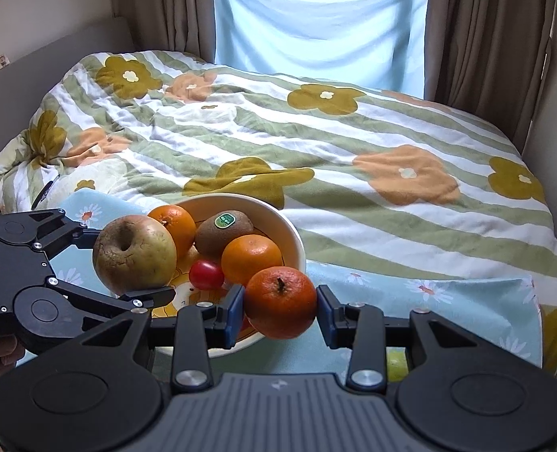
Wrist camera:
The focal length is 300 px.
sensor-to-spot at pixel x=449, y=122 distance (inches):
35
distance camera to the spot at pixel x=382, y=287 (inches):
12
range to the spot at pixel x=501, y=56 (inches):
33
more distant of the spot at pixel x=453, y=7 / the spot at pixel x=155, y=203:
spot at pixel x=453, y=7
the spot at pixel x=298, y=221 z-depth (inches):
24
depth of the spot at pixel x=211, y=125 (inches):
36
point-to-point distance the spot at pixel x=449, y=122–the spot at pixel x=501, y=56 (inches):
18
